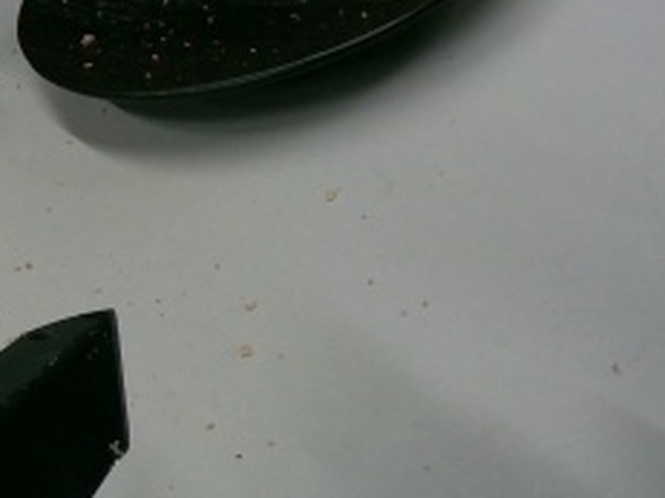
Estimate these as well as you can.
- nearer the camera? the point at column 513, row 476 or the plate at column 237, row 1
Tell me briefly.
- Pretty sure it's the point at column 513, row 476.
- Would the point at column 516, row 10 be farther from the viewpoint than the point at column 136, row 364? (yes/no)
- Yes
- Depth difference? the point at column 358, row 272 vs. the point at column 277, row 493. Tell me briefly.
- Just about 1.2 inches.
- What's the length of the vector from the plate at column 237, row 1 to the point at column 277, row 493? Tell me briefly.
- Roughly 7.3 inches.
- Estimate the camera's range to the point at column 200, row 4. Tell me briefly.
- Roughly 9.8 inches from the viewpoint.
- What's the depth of the point at column 223, row 231 in this frame? Tell me briefly.
- I'd estimate 7.1 inches.
